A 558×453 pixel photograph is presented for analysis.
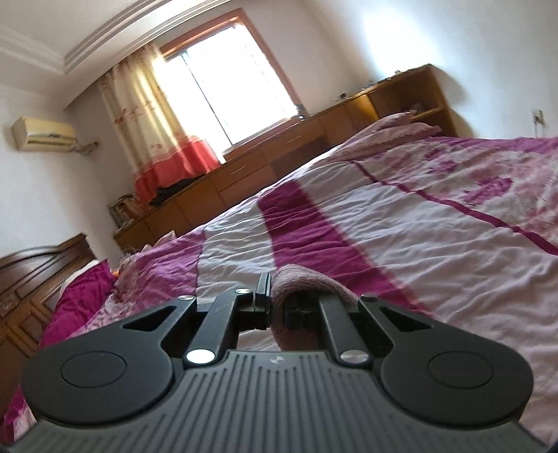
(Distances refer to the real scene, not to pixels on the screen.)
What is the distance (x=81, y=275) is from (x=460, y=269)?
1.64 m

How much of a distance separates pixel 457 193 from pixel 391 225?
0.574 feet

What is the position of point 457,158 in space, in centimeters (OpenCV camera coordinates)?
(51.6, -17.1, 60.8)

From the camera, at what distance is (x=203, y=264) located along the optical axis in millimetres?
895

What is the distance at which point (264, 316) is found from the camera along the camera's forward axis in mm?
91

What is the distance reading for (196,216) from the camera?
7.712ft

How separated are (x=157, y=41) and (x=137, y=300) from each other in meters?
2.87

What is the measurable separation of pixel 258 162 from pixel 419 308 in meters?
2.18

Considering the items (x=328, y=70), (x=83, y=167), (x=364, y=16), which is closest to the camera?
(x=364, y=16)

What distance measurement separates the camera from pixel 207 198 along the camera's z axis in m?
2.35

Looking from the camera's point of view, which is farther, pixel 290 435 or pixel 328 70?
pixel 328 70

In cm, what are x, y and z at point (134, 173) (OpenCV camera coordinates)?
(-151.6, -46.8, 241.5)

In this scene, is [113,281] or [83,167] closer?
[113,281]

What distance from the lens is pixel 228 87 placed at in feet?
8.55

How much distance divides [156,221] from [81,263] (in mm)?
884

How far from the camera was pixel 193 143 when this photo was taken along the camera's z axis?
2.44m

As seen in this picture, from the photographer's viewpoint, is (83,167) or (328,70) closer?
(83,167)

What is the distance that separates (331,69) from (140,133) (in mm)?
2241

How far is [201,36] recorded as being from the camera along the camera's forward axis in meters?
2.38

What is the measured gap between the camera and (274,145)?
236.2 cm

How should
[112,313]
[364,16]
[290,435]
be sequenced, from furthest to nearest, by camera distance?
[364,16] → [112,313] → [290,435]

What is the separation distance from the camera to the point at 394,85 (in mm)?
1923

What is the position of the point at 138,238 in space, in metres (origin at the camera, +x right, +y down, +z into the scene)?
(-1.386, 0.205, 2.318)
